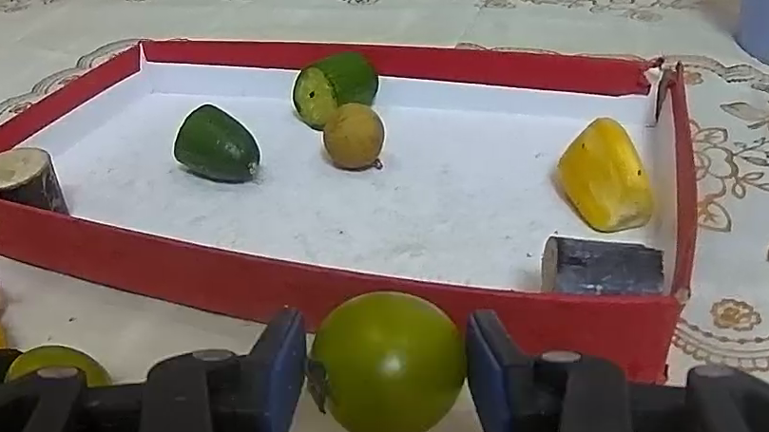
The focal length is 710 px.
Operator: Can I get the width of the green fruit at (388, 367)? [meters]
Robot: 0.030 meters.
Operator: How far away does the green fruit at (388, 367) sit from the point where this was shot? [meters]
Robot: 0.124 meters.
